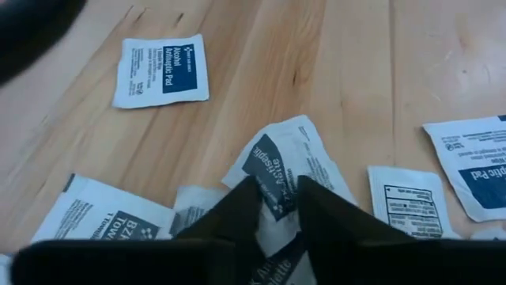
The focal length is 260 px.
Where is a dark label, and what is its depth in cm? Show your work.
Pixel: (179, 68)
Edges: (163, 70), (195, 67)
Span in the image = sqrt((195 - 163)^2 + (70 - 67)^2) = 32 px
Real span: about 1.9 cm
Depth = focal length * real span / span in the image = 260 * 1.9 / 32 = 15.4 cm
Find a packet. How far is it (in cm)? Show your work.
Pixel: (162, 67)
Edges: (117, 74), (206, 68)
Span in the image = sqrt((206 - 117)^2 + (74 - 68)^2) = 89 px
Real span: about 5.1 cm
Depth = focal length * real span / span in the image = 260 * 5.1 / 89 = 14.9 cm
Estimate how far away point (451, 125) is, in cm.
12.9
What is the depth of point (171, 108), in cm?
13.6
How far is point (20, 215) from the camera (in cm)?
10.9
